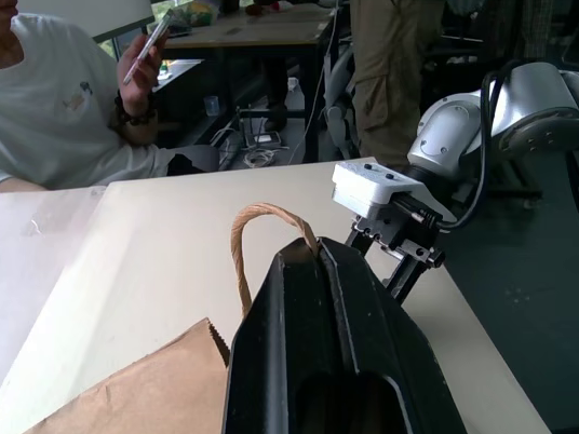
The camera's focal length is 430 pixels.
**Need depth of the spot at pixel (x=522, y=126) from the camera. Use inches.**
11.7 in

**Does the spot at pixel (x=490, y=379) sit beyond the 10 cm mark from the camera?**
yes

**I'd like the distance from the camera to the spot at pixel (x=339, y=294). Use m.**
0.072 m

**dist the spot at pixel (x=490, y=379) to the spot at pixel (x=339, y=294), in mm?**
275 mm

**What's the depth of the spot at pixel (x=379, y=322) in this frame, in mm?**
67 mm

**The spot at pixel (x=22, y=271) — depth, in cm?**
43.8 cm

